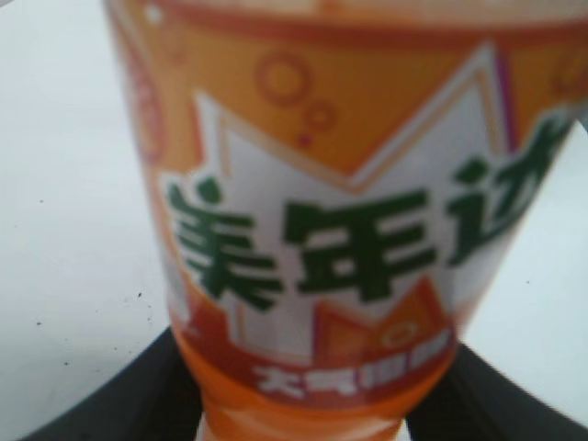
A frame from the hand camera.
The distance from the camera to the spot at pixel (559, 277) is 8.9 in.
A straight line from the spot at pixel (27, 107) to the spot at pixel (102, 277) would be 7.1 in long.
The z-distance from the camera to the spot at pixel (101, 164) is 11.0 in.
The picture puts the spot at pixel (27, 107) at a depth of 12.7 in.
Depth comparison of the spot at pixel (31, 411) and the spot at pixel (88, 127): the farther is the spot at pixel (88, 127).
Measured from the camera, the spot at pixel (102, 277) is 8.5 in away.
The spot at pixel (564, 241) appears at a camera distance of 9.6 in.
